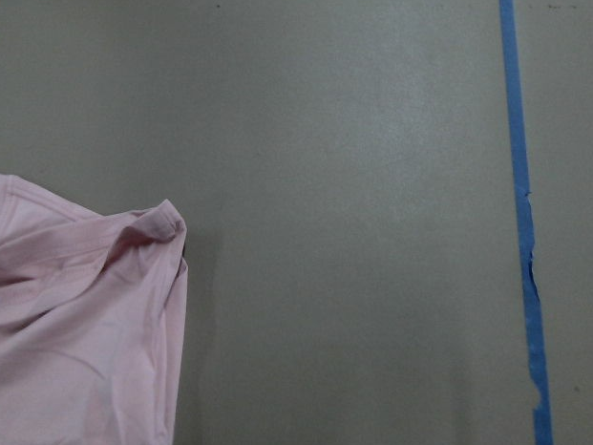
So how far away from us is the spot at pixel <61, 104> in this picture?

32.0 centimeters

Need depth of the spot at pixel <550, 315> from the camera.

26.7 centimeters

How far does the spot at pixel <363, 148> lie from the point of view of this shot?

30.1 centimeters

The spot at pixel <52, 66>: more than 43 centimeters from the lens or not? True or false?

False

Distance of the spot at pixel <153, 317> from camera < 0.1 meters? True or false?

False

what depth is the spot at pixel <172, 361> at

27.0 centimeters

